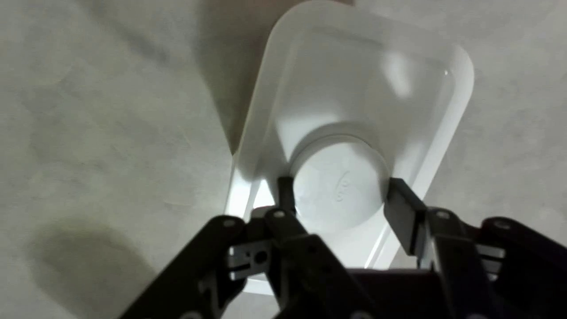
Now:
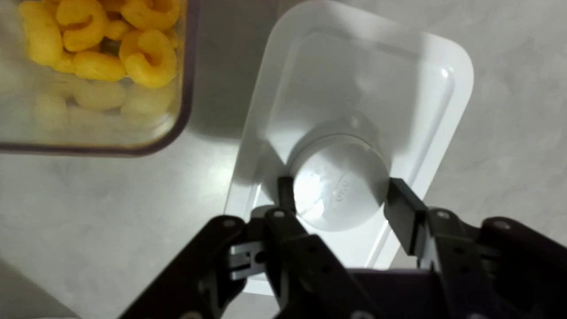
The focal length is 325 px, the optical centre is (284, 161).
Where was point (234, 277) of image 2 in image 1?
on the gripper
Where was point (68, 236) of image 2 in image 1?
hidden
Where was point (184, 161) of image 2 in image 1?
hidden
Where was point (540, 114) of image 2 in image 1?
out of view
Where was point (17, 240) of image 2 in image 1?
hidden
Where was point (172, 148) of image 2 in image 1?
hidden
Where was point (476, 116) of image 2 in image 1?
hidden
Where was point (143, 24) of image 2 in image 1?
hidden
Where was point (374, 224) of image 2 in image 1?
moved
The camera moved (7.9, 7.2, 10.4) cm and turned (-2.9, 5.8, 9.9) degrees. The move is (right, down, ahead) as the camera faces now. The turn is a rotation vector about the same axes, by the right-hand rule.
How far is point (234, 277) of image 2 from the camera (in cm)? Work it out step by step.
Same point in image 1: it moves with the camera, so can't triangulate
Depth by eye ≈ 11.6 cm
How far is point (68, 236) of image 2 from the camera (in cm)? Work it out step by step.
Same point in image 1: hidden, so can't triangulate
Depth by eye ≈ 28.4 cm
